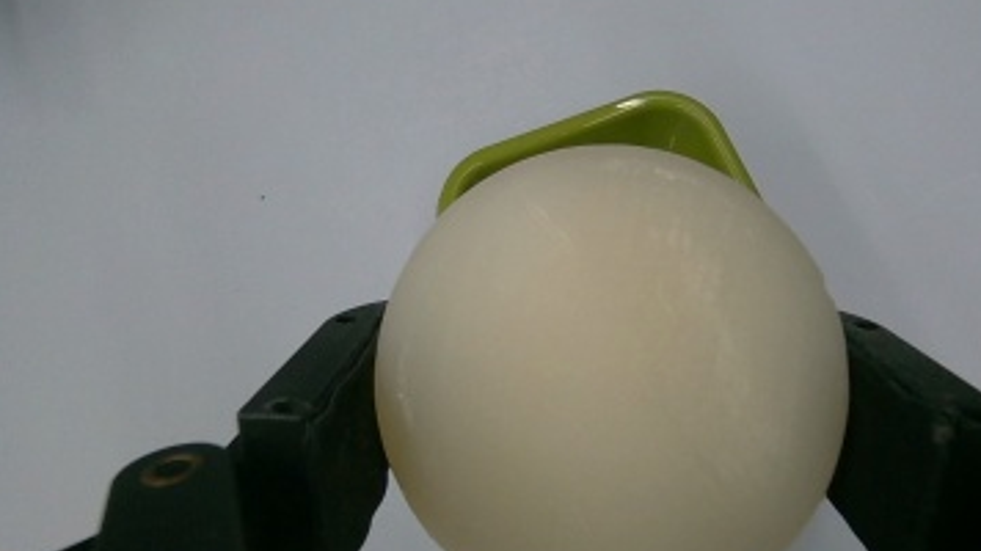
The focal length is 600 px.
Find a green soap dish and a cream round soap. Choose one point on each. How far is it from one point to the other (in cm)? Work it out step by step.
Green soap dish: pixel (657, 119), depth: about 19.3 cm
Cream round soap: pixel (613, 398), depth: about 7.0 cm
Gap across the image: about 7.5 cm
Depth gap = 19.3 - 7.0 = 12.3 cm
Straight-line distance = sqrt(gap across the image^2 + depth gap^2) = sqrt(7.5^2 + 12.3^2) = 14.4 cm
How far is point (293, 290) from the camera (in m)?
0.214
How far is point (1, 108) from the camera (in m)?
0.244
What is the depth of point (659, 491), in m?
0.069
